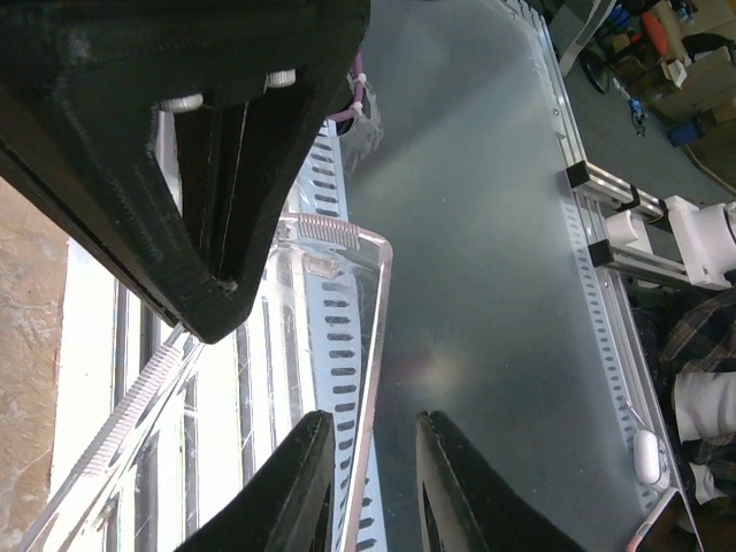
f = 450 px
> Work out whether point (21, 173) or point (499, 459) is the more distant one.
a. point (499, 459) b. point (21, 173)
a. point (499, 459)
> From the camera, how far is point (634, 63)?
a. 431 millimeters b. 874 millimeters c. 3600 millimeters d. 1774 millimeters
c. 3600 millimeters
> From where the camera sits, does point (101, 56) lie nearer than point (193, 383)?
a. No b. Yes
b. Yes
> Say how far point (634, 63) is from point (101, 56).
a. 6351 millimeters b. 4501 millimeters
b. 4501 millimeters
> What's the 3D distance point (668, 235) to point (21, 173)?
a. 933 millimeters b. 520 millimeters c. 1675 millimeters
a. 933 millimeters
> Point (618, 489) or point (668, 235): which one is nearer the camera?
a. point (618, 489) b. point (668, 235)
a. point (618, 489)
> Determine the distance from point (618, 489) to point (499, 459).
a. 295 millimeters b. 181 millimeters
b. 181 millimeters
